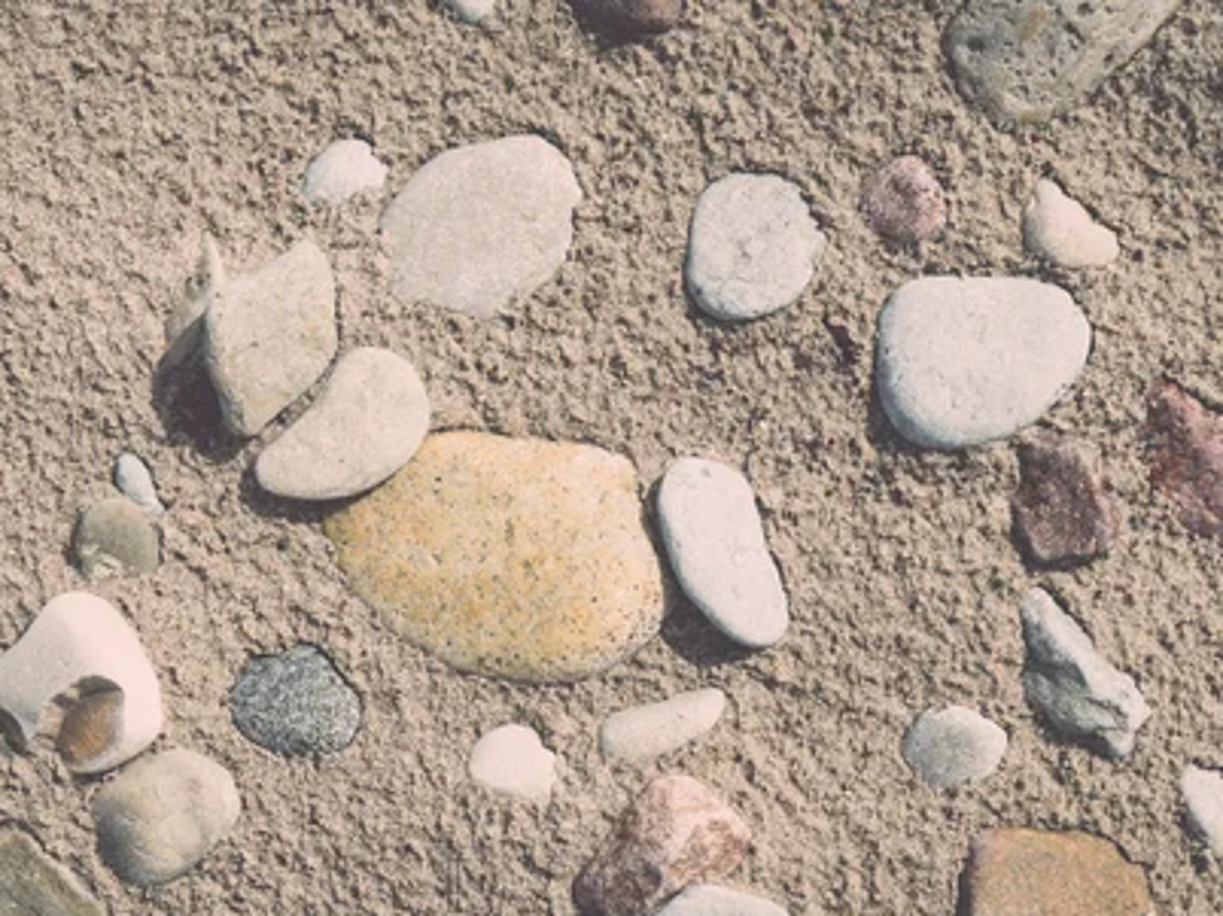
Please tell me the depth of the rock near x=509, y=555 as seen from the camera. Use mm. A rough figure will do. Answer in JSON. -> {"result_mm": 519}
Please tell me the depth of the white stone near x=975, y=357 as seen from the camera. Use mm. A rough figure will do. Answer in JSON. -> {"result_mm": 519}
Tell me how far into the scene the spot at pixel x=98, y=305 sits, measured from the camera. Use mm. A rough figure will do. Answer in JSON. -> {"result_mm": 529}
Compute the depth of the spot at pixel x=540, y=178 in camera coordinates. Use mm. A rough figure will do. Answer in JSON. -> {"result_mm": 525}
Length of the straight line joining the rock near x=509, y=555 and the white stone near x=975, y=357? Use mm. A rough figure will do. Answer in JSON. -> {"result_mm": 111}
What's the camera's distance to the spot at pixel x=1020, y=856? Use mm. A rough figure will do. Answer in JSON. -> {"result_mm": 523}
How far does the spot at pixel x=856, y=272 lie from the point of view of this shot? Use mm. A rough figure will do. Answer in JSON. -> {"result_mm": 525}
